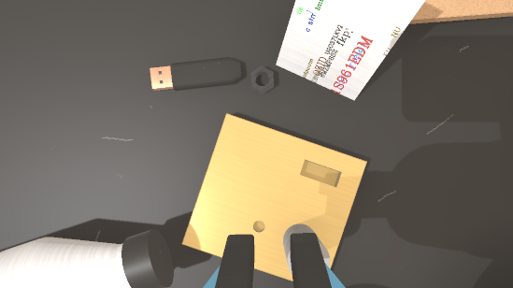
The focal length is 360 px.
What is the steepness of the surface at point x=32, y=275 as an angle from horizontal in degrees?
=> 40 degrees.
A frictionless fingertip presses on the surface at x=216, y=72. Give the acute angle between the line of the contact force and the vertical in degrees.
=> 0 degrees.
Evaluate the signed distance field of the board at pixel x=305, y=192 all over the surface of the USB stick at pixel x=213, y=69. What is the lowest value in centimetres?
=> 1.7 cm.
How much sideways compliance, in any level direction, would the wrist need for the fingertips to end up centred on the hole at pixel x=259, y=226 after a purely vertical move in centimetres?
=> 1.0 cm.
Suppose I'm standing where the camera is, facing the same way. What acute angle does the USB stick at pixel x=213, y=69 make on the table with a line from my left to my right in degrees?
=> 6 degrees.
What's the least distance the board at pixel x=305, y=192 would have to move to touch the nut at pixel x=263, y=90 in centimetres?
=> 1.9 cm.
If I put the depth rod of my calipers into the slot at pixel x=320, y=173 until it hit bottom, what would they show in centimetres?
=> 0.8 cm.
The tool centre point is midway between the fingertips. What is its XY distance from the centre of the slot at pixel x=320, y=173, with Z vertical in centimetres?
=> 3.6 cm.
